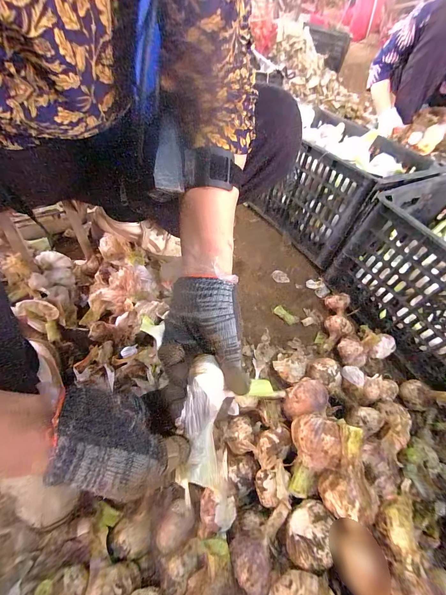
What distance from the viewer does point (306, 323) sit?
53.1cm

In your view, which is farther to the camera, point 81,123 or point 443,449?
point 443,449

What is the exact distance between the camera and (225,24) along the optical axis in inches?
7.64

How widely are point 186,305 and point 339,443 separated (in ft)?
0.791

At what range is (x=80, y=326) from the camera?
0.456m

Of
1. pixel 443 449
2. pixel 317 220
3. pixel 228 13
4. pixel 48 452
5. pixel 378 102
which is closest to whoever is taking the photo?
pixel 48 452

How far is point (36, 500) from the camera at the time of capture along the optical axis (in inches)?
11.23

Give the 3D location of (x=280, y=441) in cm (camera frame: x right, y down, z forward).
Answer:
(7.5, 18.8, 33.1)

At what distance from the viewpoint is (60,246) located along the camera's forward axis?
585mm

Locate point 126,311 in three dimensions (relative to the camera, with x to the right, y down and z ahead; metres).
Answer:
(-0.169, 0.024, 0.444)

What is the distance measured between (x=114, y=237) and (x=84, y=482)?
1.468ft

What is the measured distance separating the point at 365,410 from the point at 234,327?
28.3cm

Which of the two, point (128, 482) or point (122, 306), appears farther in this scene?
point (122, 306)

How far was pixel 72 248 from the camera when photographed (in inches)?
23.74

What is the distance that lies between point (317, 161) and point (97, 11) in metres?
0.497

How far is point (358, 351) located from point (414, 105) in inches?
43.58

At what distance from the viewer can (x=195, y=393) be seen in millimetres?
221

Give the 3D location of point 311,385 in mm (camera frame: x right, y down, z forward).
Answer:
(128, 127, 369)

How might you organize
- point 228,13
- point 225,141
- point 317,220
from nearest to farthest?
point 228,13
point 225,141
point 317,220

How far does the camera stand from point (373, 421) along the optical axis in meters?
0.368

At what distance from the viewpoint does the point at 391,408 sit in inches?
15.97

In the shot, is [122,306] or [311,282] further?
[311,282]

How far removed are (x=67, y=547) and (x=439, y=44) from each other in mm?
1578
